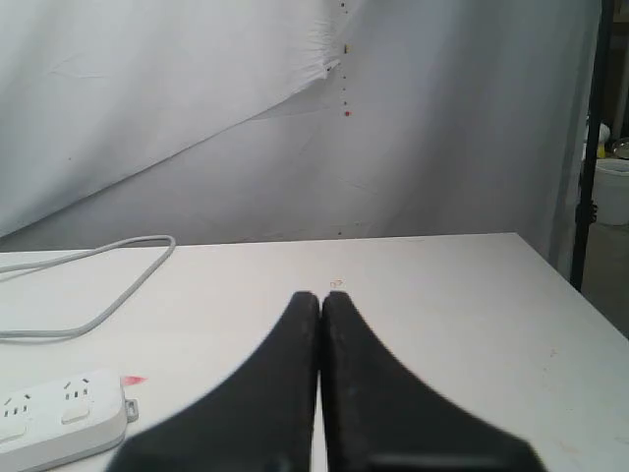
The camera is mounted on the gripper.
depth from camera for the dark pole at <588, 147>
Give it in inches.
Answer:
About 27.1 in.
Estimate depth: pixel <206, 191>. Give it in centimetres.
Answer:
I'd say 75.1 cm.
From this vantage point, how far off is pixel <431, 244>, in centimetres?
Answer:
Around 65.9 cm.
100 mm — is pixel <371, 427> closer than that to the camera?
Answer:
yes
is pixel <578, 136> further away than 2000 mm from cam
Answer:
no
